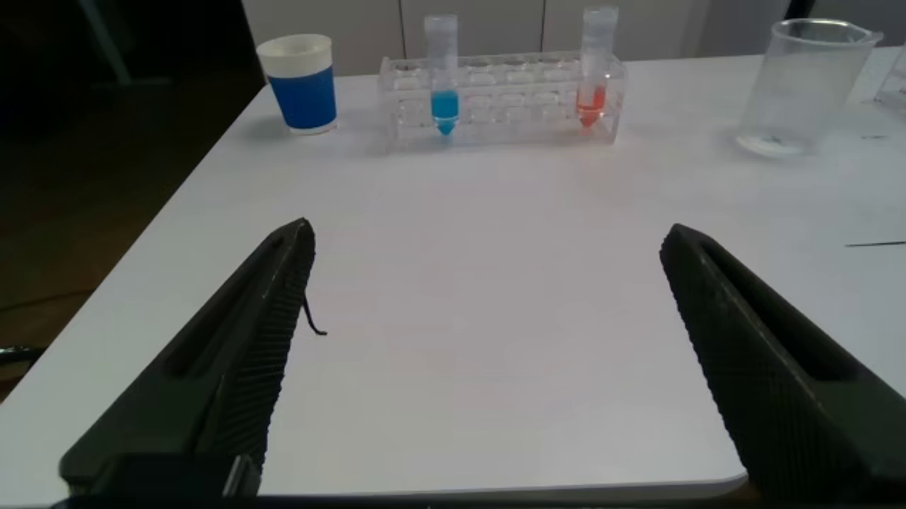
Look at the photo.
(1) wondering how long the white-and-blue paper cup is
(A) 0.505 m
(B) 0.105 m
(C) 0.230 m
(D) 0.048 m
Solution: B
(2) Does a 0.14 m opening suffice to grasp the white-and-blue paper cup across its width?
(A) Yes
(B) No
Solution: A
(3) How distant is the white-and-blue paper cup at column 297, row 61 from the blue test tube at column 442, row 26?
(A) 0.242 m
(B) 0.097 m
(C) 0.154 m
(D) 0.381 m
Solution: C
